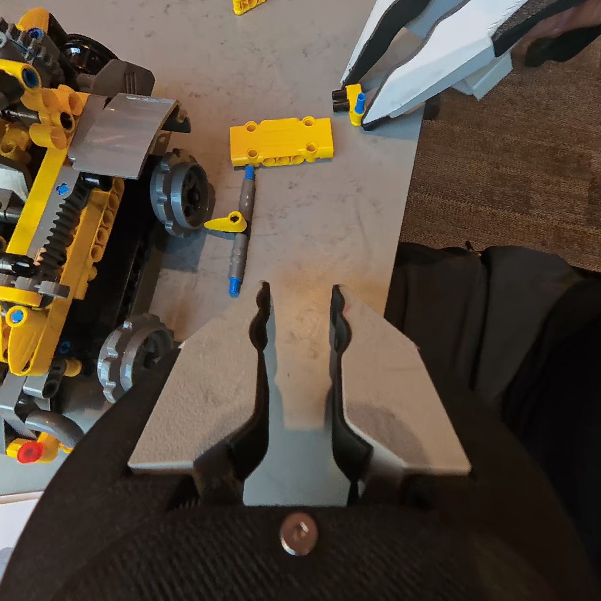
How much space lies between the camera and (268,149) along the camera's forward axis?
0.578 feet

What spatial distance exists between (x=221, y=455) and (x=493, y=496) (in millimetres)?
54

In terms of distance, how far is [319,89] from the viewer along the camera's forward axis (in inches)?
7.63

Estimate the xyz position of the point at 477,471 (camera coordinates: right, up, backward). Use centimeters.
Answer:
(3.6, -3.4, -6.0)

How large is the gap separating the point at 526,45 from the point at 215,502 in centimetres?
148.9

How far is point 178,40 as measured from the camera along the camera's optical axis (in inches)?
8.12

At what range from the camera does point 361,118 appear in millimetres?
181

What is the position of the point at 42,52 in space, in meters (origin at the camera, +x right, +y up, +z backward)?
(-0.096, 0.092, -0.122)

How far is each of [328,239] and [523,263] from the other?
0.21m

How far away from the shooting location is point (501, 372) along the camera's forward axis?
0.23 meters

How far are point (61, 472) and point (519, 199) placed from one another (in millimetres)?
1139

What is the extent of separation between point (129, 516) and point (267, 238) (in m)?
0.14

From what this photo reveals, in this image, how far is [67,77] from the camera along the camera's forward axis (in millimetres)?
140

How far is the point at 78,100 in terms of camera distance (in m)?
0.12

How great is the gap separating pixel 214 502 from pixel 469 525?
0.149ft

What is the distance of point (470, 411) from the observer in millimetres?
73

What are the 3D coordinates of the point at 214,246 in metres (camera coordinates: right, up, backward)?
(-0.046, 0.029, -0.171)

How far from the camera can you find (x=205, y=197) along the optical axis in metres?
0.17
